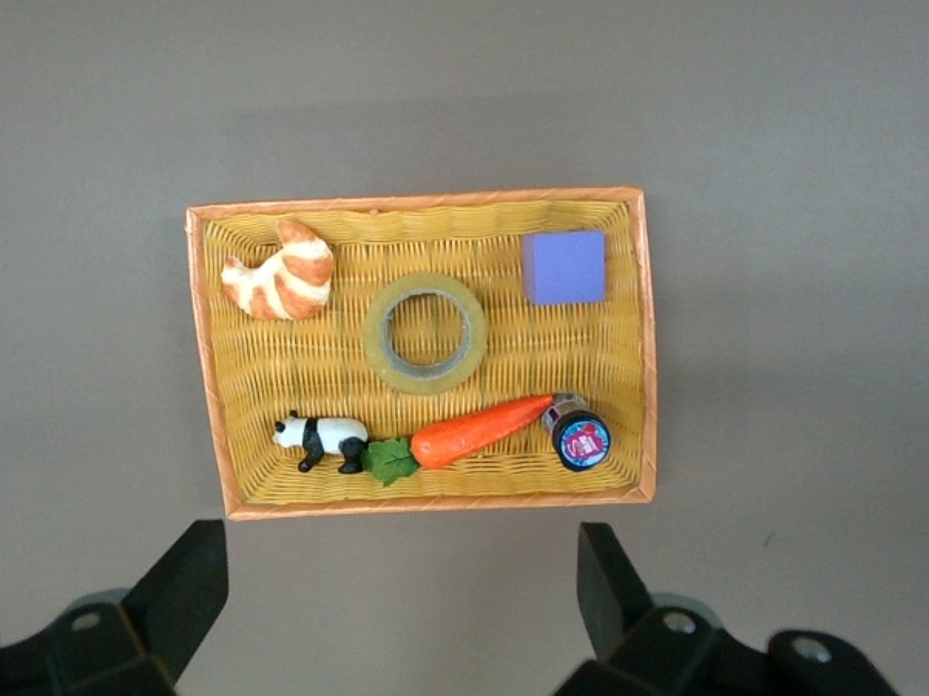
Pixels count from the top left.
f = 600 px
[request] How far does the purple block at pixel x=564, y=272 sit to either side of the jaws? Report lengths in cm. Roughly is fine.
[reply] It's 12 centimetres to the right.
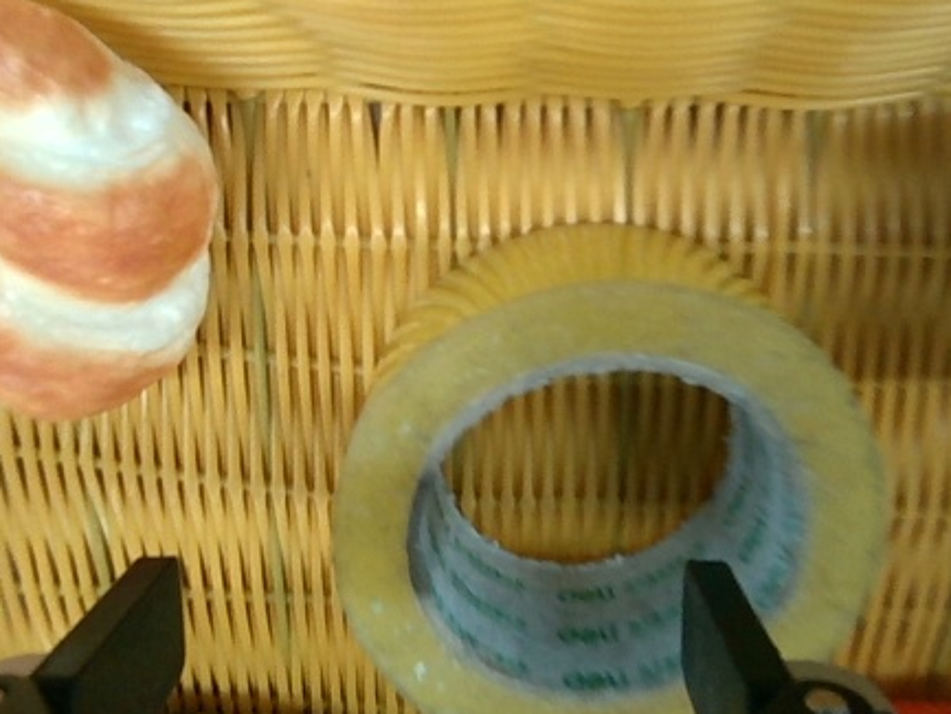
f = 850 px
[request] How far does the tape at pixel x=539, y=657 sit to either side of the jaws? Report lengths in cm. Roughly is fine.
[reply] It's 2 centimetres to the right.
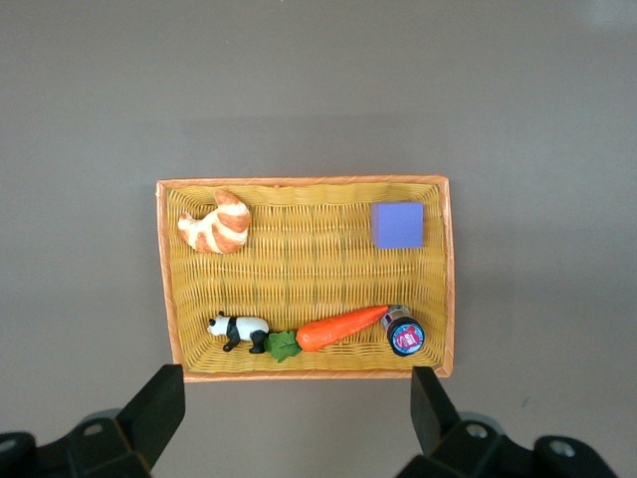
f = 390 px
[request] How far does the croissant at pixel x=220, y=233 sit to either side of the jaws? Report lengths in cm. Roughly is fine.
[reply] It's 13 centimetres to the left.
